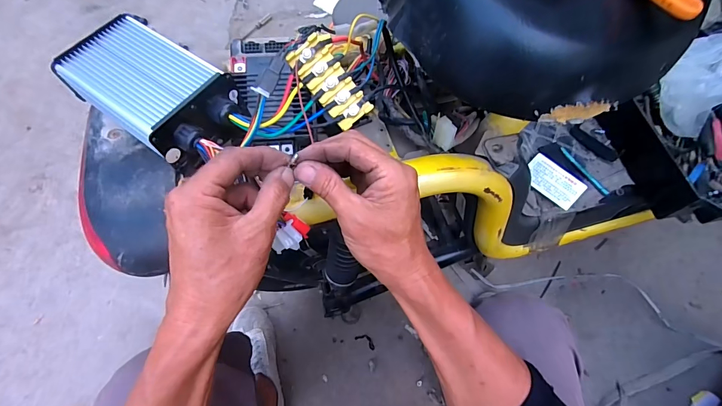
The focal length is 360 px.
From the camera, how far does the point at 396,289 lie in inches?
11.58

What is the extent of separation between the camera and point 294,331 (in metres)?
0.848

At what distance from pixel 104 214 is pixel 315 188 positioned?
0.197 meters

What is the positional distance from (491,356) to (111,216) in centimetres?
34.7

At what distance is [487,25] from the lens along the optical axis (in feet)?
0.833

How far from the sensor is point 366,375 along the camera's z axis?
0.797 m

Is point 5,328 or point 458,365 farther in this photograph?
point 5,328

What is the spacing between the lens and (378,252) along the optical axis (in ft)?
0.919

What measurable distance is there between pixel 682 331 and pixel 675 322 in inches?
0.80

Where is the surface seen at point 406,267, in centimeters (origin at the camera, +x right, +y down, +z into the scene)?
(3.6, 5.1, 28.4)

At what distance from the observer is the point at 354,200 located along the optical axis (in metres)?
0.283

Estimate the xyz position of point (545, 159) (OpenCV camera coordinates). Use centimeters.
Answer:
(29.7, -7.1, 57.5)

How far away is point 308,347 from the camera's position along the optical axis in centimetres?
83.1

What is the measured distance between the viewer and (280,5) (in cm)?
138.8

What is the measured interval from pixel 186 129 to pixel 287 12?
1.253 m

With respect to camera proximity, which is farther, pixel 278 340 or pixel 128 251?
pixel 278 340

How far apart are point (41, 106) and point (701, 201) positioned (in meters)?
1.676

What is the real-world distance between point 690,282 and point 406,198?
0.952 metres

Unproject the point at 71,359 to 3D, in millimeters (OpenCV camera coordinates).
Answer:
(-648, 351, 801)

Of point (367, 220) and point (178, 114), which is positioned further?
point (178, 114)

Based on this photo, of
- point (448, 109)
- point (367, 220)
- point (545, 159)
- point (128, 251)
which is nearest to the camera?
point (367, 220)

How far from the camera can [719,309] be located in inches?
31.39

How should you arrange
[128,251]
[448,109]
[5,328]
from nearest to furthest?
[128,251], [448,109], [5,328]
